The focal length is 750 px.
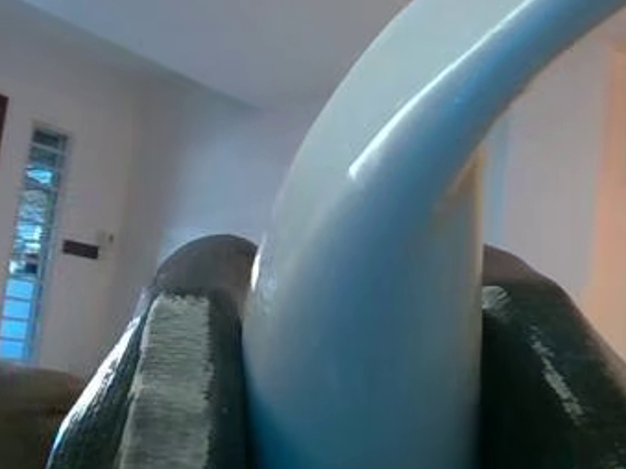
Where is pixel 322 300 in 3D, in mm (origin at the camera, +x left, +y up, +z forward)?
(-1, -5, 60)

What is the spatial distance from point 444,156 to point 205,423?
28 millimetres

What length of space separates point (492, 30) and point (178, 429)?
39 millimetres

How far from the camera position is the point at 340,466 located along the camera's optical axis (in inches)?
2.49

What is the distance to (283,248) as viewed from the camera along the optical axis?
6.4 centimetres

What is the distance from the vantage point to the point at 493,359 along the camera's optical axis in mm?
68

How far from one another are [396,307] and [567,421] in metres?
0.015

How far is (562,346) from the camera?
65 mm

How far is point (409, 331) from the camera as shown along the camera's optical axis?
6.1cm

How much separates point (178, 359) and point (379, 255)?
0.062 ft

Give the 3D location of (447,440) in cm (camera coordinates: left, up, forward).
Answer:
(-1.1, -1.7, 6.5)

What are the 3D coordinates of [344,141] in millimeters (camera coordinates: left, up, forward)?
(-2, 8, 64)

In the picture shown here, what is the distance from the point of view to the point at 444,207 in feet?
0.200

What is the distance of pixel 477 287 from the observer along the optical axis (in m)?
0.067

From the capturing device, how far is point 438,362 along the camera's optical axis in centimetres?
6.3

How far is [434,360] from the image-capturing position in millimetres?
63
